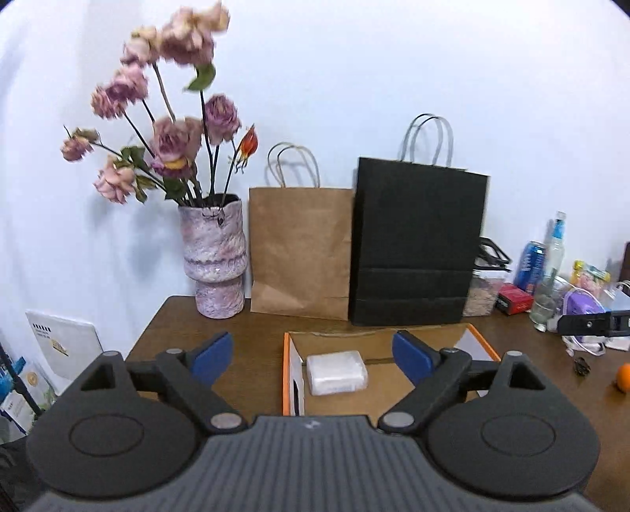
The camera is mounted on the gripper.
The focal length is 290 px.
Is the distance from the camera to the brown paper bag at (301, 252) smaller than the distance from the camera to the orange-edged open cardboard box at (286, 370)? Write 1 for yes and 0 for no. 0
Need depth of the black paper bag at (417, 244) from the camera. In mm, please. 541
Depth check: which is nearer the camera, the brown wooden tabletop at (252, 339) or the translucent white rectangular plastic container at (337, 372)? translucent white rectangular plastic container
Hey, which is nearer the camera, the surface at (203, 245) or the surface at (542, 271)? surface at (203, 245)
